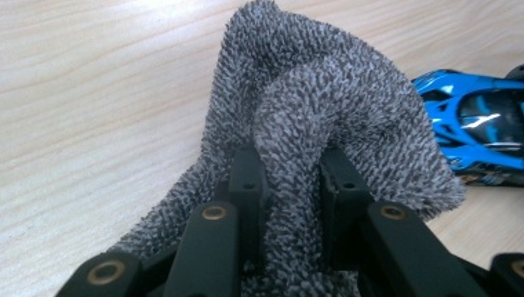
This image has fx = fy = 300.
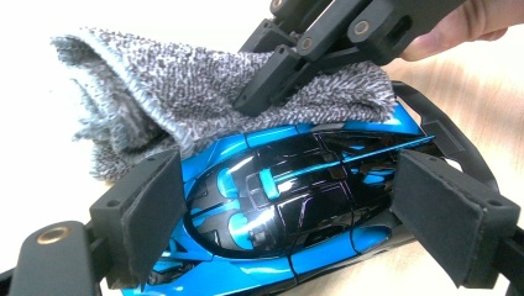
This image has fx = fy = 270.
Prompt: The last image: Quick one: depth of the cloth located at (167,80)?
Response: 0.098m

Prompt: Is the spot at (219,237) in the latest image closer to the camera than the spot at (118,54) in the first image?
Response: yes

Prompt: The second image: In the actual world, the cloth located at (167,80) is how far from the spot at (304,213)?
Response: 0.069m

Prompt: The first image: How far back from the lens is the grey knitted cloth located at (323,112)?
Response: 0.094m

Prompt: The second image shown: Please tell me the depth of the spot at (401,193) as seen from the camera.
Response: 0.084m

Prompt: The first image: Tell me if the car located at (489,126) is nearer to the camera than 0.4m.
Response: yes

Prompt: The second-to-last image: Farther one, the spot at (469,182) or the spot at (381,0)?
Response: the spot at (381,0)

